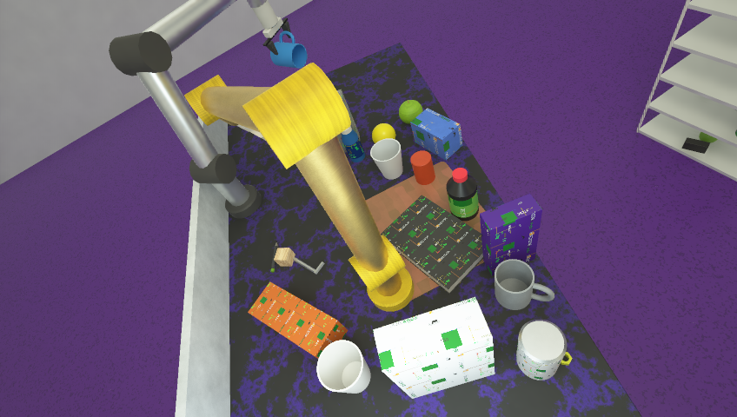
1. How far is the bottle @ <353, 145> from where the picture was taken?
101 centimeters
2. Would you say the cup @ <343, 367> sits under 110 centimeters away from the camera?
yes
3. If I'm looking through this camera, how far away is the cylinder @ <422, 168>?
89 centimeters
